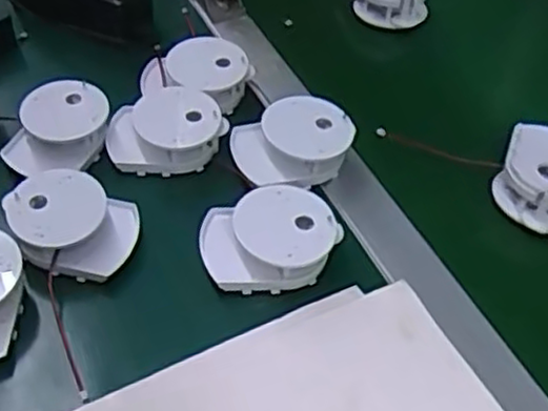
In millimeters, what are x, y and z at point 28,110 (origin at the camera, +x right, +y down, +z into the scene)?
(-179, -68, 525)

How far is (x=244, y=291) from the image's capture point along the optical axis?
1.561 feet

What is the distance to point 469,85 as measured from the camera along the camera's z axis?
101.1 cm

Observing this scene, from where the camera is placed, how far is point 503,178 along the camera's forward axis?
0.555 meters

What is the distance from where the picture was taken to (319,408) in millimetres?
437

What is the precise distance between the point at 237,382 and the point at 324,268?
9.1cm

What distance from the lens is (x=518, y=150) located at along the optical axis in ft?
1.816

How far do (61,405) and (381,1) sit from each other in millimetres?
430

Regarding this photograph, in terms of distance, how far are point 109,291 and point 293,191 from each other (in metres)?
0.134

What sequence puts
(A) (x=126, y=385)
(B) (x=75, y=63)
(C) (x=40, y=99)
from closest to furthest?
(A) (x=126, y=385)
(C) (x=40, y=99)
(B) (x=75, y=63)

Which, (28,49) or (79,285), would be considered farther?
(28,49)

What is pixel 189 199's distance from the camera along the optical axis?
0.525 meters

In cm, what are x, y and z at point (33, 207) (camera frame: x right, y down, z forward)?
(-15.5, 0.2, 47.1)

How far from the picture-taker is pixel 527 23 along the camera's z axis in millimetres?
946

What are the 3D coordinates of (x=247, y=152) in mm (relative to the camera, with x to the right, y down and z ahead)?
(-19, -38, 545)

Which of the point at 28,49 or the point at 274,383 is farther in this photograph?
the point at 28,49

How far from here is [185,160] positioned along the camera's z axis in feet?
1.741

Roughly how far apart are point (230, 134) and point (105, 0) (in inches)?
6.46

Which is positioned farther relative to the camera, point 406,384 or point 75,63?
point 75,63

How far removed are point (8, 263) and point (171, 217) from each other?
11.9 cm

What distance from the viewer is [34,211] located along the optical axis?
1.541ft

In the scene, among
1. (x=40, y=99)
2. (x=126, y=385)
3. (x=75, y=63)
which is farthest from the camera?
(x=75, y=63)

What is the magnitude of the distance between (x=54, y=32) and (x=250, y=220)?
0.267m
